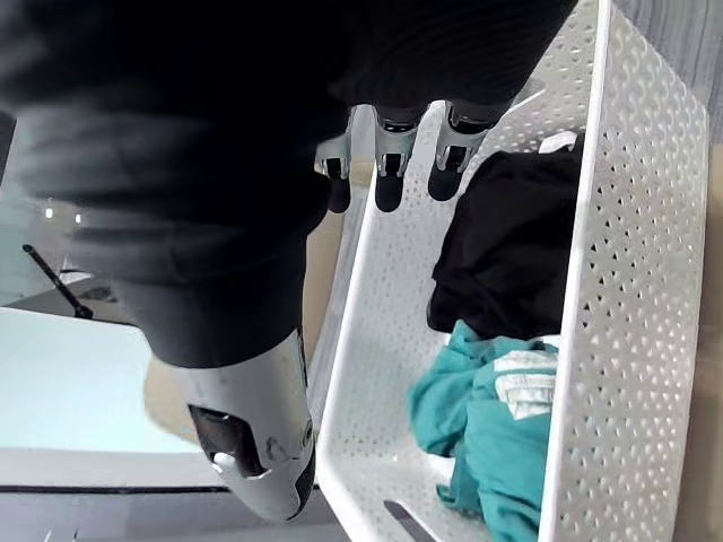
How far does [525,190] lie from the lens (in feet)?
0.815

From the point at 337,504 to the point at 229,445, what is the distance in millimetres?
301

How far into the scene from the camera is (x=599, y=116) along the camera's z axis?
162 millimetres

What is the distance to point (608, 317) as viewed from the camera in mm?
162

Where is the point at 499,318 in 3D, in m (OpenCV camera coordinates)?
(0.132, 0.032, 0.304)

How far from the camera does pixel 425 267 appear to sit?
0.394 metres

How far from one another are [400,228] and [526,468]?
0.258 meters

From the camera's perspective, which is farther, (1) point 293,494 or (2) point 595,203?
(2) point 595,203

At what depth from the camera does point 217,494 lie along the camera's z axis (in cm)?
55.3

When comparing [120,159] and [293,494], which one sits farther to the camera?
[293,494]

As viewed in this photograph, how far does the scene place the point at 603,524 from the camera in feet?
0.507

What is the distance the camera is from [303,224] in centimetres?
5.4

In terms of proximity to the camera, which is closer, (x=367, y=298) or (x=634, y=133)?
(x=634, y=133)

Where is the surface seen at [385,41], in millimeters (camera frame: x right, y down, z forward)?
(5, -36, 51)

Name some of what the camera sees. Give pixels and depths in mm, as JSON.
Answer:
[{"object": "basket wall", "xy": [633, 283], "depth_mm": 170}]

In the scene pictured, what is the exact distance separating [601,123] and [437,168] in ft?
0.280

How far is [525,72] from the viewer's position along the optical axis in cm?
7.0

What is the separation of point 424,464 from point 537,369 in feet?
0.605
